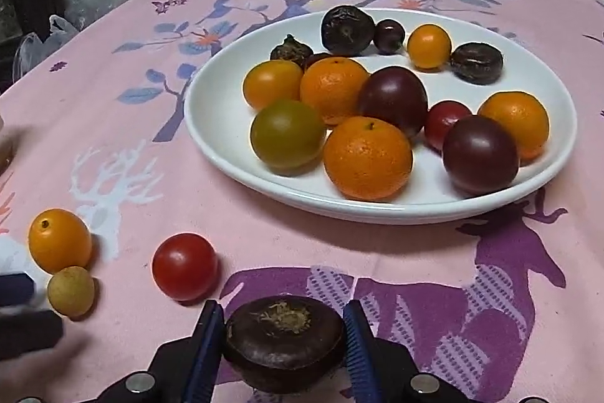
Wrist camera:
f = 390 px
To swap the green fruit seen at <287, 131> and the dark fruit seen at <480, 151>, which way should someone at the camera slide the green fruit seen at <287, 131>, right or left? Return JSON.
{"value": "right"}
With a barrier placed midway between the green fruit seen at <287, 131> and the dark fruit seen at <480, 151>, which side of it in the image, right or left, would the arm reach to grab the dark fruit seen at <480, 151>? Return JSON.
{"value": "right"}
